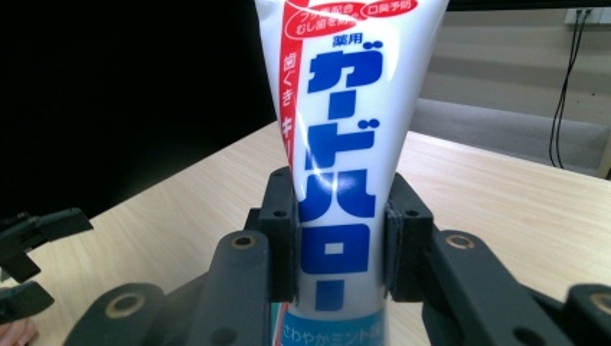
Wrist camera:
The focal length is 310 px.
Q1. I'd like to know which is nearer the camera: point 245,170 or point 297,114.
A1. That's point 297,114.

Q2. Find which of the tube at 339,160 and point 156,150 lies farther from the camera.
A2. That would be point 156,150.

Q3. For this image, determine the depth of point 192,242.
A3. Close to 0.366 m.

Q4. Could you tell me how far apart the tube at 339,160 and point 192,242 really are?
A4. About 0.326 m, straight-line.

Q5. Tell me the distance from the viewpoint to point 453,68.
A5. Its depth is about 1.320 m.

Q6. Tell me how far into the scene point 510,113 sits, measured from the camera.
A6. That's 1.243 m.

